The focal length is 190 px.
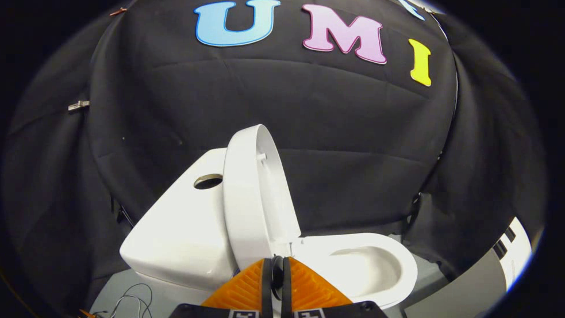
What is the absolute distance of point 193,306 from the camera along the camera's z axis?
5.5 centimetres

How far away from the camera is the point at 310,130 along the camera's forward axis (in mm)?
765

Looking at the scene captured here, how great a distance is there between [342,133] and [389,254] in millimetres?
586

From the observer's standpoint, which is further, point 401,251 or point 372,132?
point 372,132

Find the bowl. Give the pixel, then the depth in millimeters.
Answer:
(364, 264), 534 millimeters

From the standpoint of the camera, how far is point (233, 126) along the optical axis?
0.713 meters

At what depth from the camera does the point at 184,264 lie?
0.458 feet

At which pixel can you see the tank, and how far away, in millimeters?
(180,230), 186 millimeters

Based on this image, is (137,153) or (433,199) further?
(433,199)

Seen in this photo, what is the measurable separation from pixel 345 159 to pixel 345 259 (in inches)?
19.68

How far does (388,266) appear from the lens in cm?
47.8

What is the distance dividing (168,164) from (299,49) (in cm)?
77.8

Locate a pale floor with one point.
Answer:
(113, 287)

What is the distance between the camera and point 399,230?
1.137m

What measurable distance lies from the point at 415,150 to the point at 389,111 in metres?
0.320

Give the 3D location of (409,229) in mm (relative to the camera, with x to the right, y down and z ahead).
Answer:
(944, 542, 1059)

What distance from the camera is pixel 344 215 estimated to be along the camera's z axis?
0.977 meters

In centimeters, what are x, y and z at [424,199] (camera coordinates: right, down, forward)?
(98.2, 26.9, 100.0)

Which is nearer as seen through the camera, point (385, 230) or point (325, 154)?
point (325, 154)

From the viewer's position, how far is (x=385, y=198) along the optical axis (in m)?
0.973
